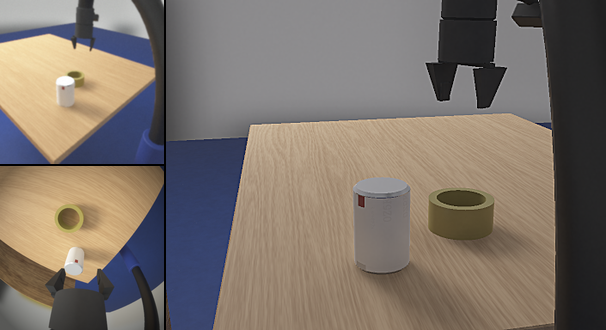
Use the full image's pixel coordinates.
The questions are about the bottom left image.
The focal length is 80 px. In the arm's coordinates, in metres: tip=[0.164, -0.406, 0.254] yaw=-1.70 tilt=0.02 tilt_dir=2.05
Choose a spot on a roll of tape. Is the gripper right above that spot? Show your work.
Roll of tape: pixel (61, 222)
Where the gripper would land: (84, 232)
Error right in the image ≈ -0.087 m
Error up in the image ≈ 0.050 m
Image right, in the arm's axes = (cos(yaw), sin(yaw)) = (cos(-1.70), sin(-1.70)) = (-0.129, -0.992)
Image up, in the arm's axes = (-sin(yaw), cos(yaw)) = (0.992, -0.129)
Move = error right × image right + error up × image up = -0.087 × (-0.129, -0.992) + 0.050 × (0.992, -0.129) = (0.061, 0.080) m
Target = tip + move = (0.164, -0.406) + (0.061, 0.080) = (0.225, -0.326) m
Distance to move = √(0.061² + 0.080²) = 0.101 m
Lined up (within 0.02 m)? 0.101 ≥ 0.02, so no
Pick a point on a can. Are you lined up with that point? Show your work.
Can: pixel (75, 261)
Where the gripper would land: (84, 232)
Error right in the image ≈ -0.031 m
Error up in the image ≈ -0.070 m
Image right, in the arm's axes = (cos(yaw), sin(yaw)) = (cos(-1.70), sin(-1.70)) = (-0.129, -0.992)
Image up, in the arm's axes = (-sin(yaw), cos(yaw)) = (0.992, -0.129)
Move = error right × image right + error up × image up = -0.031 × (-0.129, -0.992) + (-0.070) × (0.992, -0.129) = (-0.065, 0.040) m
Target = tip + move = (0.164, -0.406) + (-0.065, 0.040) = (0.099, -0.366) m
Distance to move = √((-0.065)² + 0.040²) = 0.076 m
Lined up (within 0.02 m)? 0.076 ≥ 0.02, so no
